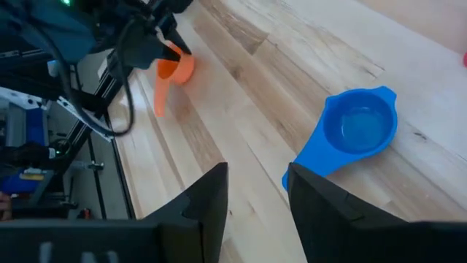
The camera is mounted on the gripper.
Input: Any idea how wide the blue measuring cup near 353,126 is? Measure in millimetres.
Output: 64 mm.
